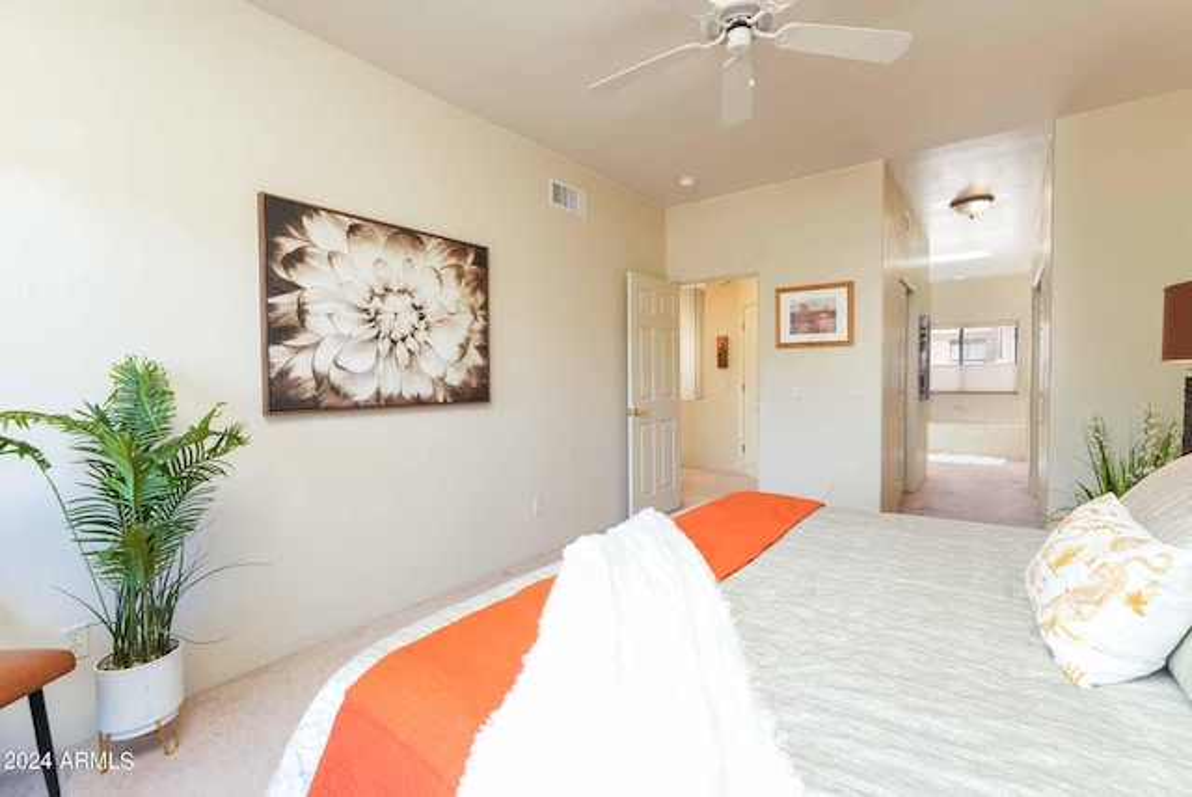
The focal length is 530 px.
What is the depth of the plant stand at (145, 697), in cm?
159.0
